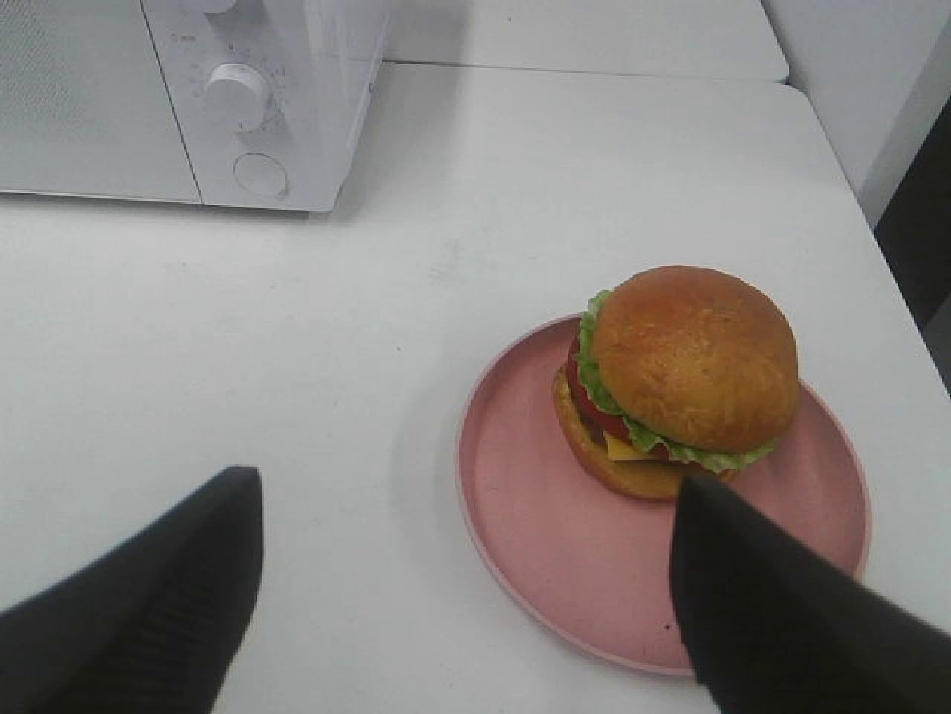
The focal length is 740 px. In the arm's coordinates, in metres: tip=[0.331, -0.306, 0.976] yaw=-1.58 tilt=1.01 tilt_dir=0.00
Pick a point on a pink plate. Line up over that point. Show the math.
Pink plate: at (552, 522)
Spot straight below the gripper: below the image
Offset right in the image ~ 0.042 m
Offset up in the image ~ 0.100 m
Image right, in the arm's axes = (cos(yaw), sin(yaw)) = (cos(-1.58), sin(-1.58)) = (-0.009, -1.000)
Image up, in the arm's axes = (-sin(yaw), cos(yaw)) = (1.000, -0.009)
Move = offset right * image right + offset up * image up = 0.042 * (-0.009, -1.000) + 0.100 * (1.000, -0.009) = (0.100, -0.043) m
Goal = tip + move = (0.331, -0.306) + (0.100, -0.043) = (0.431, -0.349) m
Length of the move = sqrt(0.100**2 + (-0.043)**2) = 0.109 m
Lined up before moving (within 0.02 m)? 0.109 >= 0.02, so no
